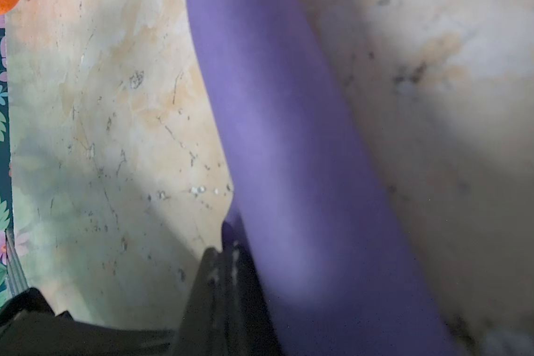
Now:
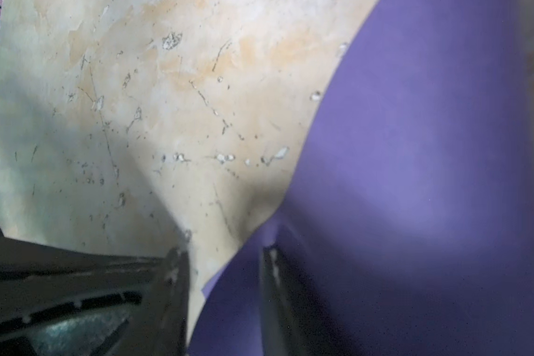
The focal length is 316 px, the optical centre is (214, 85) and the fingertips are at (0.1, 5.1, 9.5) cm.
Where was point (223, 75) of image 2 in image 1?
[182, 107]
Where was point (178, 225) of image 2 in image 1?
[171, 265]
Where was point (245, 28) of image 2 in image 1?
[191, 56]
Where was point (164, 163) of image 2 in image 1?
[151, 203]
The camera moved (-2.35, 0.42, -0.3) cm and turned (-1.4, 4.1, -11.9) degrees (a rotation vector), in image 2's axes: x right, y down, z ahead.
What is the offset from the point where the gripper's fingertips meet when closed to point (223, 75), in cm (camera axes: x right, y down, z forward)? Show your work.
Same point in image 1: (182, 107)
Lens distortion: small
Corrected for the turn = (182, 107) rotated by (1.4, -4.1, 11.9) degrees = (156, 90)
Shift in x = 156 - 223 = -67 px
Pixels from centre = 156 - 214 = -58 px
Depth = (focal length * move right - pixels from centre * move ahead) / shift = (316 * (-2.35) - (-58) * (-0.3)) / (-67) = (-742.6 - 17.4) / (-67) = -760 / (-67) = 11.3 cm
Right of the camera = (x - centre x) * depth / focal length = (223 - 214) * 11.3 / 316 = 0.3 cm
Down from the camera = (y - centre y) * depth / focal length = (75 - 85) * 11.3 / 316 = -0.4 cm
From the fingertips = (right, down, depth) - fingertips = (0.3, -0.4, 11.3) - (0.1, 5.1, 9.5) = (0.2, -5.5, 1.8) cm
Between the fingers? no
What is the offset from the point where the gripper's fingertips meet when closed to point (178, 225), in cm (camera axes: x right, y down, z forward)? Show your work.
Same point in image 1: (171, 265)
Lens distortion: small
Corrected for the turn = (171, 265) rotated by (1.4, -4.1, 11.9) degrees = (113, 243)
Shift in x = 113 - 178 = -65 px
Pixels from centre = 113 - 214 = -101 px
Depth = (focal length * move right - pixels from centre * move ahead) / shift = (316 * (-2.35) - (-101) * (-0.3)) / (-65) = (-742.6 - 30.3) / (-65) = -772.9 / (-65) = 11.9 cm
Right of the camera ≈ -1.4 cm
Down from the camera ≈ 5.0 cm
From the fingertips = (right, down, depth) - fingertips = (-1.4, 5.0, 11.9) - (0.1, 5.1, 9.5) = (-1.5, -0.1, 2.4) cm
Between the fingers? no
